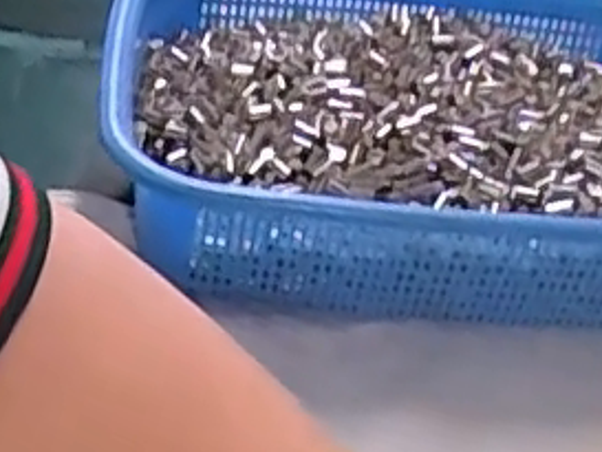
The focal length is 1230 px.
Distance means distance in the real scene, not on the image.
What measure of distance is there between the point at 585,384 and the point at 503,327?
0.041 meters

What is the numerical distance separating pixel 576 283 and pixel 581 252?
0.022 m

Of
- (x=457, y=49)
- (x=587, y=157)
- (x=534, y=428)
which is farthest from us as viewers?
(x=457, y=49)

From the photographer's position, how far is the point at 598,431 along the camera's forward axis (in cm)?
49.7

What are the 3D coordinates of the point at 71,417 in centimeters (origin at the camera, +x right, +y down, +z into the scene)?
(-3.3, 2.7, 17.5)

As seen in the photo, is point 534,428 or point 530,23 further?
point 530,23

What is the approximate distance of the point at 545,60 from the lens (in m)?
0.614

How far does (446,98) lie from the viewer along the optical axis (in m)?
0.560

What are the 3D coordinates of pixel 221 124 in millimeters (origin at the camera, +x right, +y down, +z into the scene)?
(-34, -44, 534)

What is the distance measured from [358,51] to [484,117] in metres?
0.068

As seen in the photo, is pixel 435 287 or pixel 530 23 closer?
pixel 435 287

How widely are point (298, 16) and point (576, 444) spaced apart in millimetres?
266

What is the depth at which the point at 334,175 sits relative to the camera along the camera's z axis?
0.522 metres

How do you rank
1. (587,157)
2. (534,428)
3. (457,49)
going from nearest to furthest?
1. (534,428)
2. (587,157)
3. (457,49)

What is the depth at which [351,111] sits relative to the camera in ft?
1.778

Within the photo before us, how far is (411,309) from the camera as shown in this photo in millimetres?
519

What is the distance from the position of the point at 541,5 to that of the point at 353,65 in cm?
13.6

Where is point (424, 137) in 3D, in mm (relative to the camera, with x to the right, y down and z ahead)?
(53, -38, 536)

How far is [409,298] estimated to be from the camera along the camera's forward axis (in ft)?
1.687

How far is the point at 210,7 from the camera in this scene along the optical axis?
0.618m

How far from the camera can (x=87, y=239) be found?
205mm

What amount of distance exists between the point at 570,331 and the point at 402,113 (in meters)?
0.119
